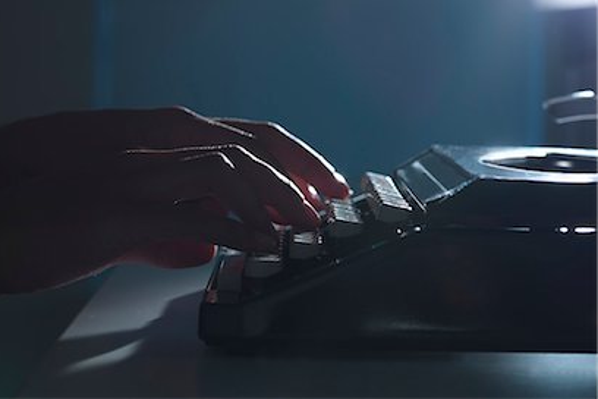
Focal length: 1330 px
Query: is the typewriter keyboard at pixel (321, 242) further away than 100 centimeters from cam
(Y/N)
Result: N
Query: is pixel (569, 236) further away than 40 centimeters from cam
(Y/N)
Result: Y
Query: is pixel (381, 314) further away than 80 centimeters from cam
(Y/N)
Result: N
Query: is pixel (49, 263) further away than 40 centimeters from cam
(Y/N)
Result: Y
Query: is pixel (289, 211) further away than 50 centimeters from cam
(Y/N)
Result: Y
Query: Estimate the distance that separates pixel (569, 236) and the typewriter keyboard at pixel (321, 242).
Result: ~11.1 centimeters
